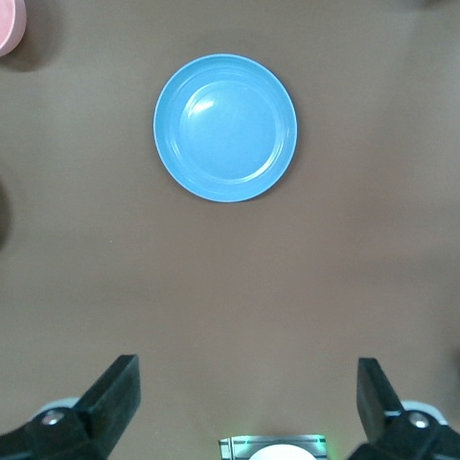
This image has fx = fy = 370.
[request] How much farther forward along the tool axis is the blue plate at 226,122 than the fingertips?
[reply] 0.382 m
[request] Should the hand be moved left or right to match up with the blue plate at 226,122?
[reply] left
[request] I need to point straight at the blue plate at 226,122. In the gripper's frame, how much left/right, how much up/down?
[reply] left 0.056 m; up 0.171 m
